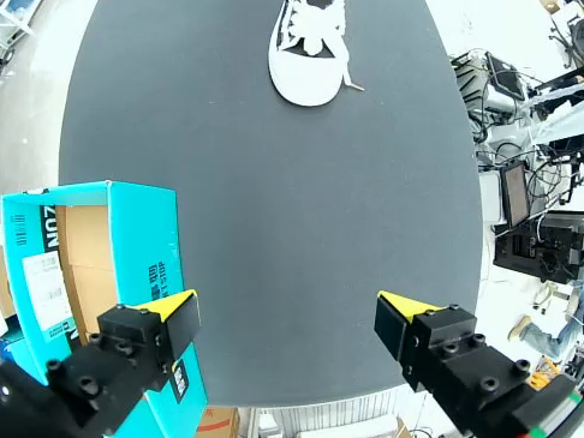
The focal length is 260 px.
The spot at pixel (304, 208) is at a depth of 31.4cm.
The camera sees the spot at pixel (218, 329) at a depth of 32.0cm.
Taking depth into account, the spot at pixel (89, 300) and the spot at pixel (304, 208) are 38.5cm apart.
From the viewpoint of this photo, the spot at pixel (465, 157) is 32.0cm away.
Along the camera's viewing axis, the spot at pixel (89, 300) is 30.8cm out.
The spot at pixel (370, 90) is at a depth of 30.8cm.
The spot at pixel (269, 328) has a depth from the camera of 32.2cm.
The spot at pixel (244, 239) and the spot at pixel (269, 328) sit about 12.7cm from each other.
